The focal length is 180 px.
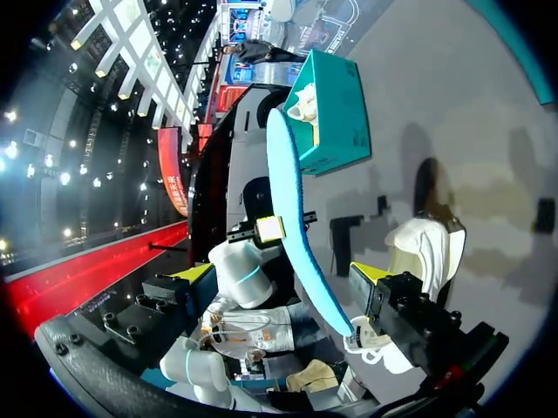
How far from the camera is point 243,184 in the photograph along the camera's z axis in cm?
260.9

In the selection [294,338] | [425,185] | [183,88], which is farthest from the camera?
[183,88]

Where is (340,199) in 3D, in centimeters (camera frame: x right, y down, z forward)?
(17.5, -0.3, 54.7)

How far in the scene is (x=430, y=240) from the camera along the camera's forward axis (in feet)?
0.538

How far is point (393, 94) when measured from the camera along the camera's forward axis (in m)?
0.292

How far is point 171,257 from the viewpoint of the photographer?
19.033ft

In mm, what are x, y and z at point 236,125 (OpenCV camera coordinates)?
(-703, -1142, 2591)

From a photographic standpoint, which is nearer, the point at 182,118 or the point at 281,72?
the point at 281,72

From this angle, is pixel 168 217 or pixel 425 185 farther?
pixel 168 217

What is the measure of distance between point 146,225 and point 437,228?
7067 millimetres

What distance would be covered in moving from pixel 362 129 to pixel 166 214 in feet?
23.997

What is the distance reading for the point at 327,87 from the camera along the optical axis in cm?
37.2

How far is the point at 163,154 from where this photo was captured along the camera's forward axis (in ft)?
17.715

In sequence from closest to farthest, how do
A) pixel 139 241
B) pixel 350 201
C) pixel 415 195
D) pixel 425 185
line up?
1. pixel 425 185
2. pixel 415 195
3. pixel 350 201
4. pixel 139 241

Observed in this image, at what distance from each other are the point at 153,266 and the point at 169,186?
10.037 ft

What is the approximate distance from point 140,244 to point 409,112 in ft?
22.772

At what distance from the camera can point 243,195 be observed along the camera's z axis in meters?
0.289

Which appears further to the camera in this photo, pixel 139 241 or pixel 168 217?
pixel 168 217

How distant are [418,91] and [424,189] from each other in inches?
7.18

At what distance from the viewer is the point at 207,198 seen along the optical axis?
2.588 m

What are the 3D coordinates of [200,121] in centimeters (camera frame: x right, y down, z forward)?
(-315.8, -306.4, 617.0)

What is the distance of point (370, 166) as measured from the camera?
400 millimetres

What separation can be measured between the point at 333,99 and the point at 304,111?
0.218 meters
